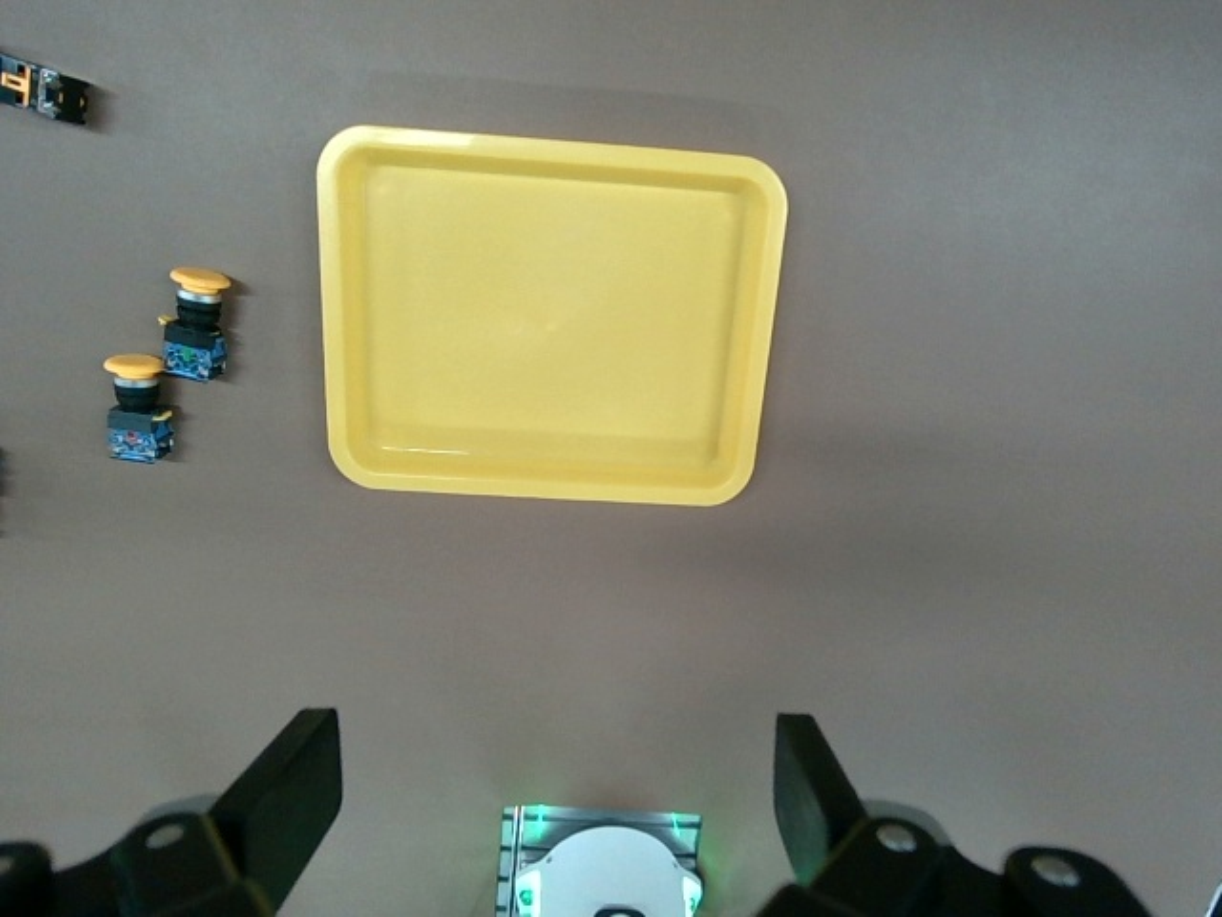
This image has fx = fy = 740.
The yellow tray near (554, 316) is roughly 332 millimeters across.
